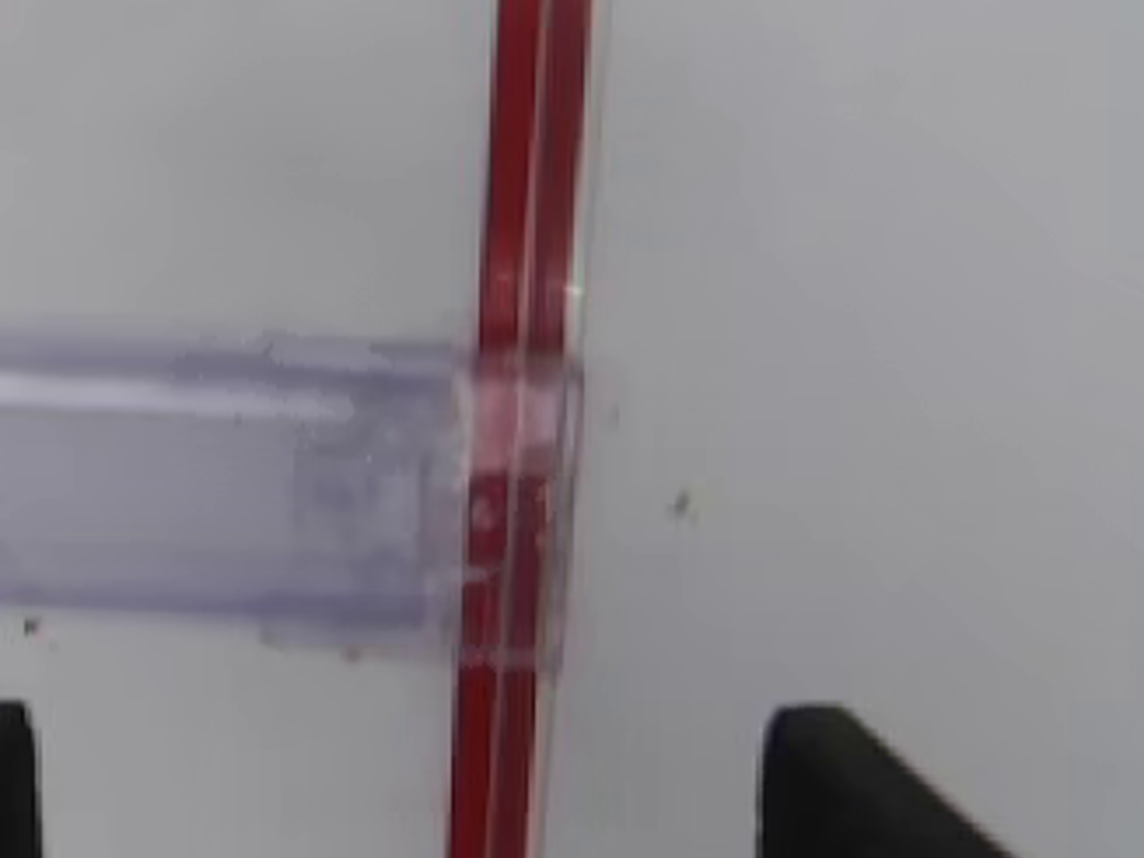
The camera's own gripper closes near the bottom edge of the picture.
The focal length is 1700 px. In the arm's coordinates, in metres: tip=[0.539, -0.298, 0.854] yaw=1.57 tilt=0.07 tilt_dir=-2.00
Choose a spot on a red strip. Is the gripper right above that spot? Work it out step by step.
Red strip: pixel (519, 425)
Where the gripper would land: (443, 397)
Gap right in the image ≈ 0.009 m
Gap up in the image ≈ -0.003 m
Image right, in the arm's axes = (cos(yaw), sin(yaw)) = (cos(1.57), sin(1.57)) = (0.001, 1.000)
Image up, in the arm's axes = (-sin(yaw), cos(yaw)) = (-1.000, 0.001)
Move = gap right × image right + gap up × image up = 0.009 × (0.001, 1.000) + (-0.003) × (-1.000, 0.001) = (0.003, 0.009) m
Target = tip + move = (0.539, -0.298) + (0.003, 0.009) = (0.542, -0.289) m
Distance to move = √(0.003² + 0.009²) = 0.009 m
Lined up (within 0.02 m)? 0.009 < 0.02, so yes
